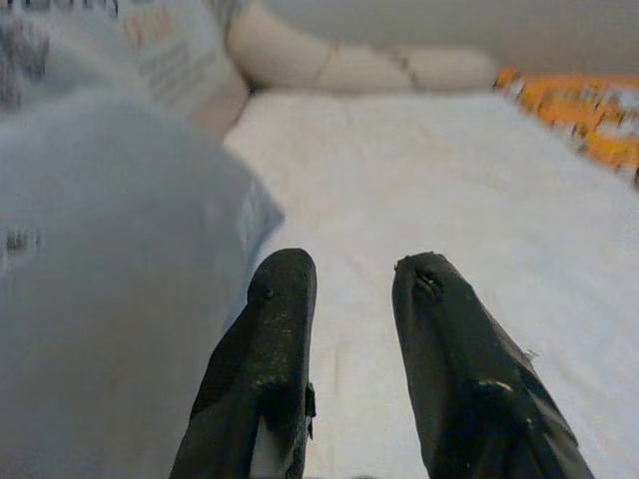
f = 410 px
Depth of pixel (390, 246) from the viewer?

50.0 cm

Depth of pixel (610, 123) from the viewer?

87.8 cm

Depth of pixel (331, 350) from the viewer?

35.6 cm

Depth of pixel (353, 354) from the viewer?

35.3 cm

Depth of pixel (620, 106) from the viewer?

96.5 cm

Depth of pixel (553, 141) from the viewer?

81.3 cm

